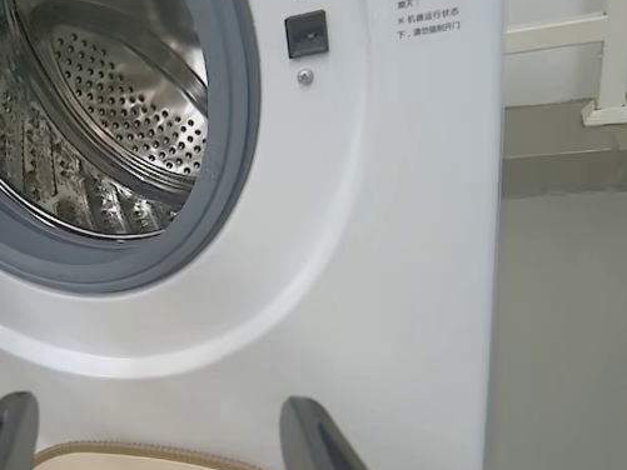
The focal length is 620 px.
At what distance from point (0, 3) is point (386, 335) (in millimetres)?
538

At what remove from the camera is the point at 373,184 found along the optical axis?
372 mm

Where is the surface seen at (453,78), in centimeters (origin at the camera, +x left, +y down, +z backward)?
(-6.4, -7.4, -33.7)

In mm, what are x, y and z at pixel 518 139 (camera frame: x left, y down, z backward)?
(-315, -147, -1139)

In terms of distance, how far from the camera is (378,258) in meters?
0.393

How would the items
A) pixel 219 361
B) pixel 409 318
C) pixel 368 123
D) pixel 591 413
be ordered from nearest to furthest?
pixel 368 123 → pixel 409 318 → pixel 219 361 → pixel 591 413

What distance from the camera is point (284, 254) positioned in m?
0.424

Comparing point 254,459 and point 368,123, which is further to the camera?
point 254,459

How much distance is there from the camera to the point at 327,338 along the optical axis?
0.431 metres

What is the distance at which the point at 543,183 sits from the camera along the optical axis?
1.107 meters

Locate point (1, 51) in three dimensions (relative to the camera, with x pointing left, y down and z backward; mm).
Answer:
(344, -211, -658)

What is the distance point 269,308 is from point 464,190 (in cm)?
15.1

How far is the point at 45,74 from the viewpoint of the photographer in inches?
28.01

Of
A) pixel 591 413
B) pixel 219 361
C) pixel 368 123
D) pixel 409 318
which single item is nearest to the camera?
pixel 368 123

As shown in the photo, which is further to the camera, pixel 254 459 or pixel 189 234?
pixel 254 459

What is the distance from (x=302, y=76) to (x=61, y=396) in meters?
0.361

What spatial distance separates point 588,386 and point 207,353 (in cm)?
44.9

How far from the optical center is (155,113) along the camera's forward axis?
29.04 inches

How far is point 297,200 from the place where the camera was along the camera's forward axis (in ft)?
1.324

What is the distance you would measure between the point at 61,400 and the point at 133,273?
0.171 m

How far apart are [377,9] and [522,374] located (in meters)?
0.540

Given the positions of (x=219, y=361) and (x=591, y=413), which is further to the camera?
(x=591, y=413)

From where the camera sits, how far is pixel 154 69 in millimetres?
719
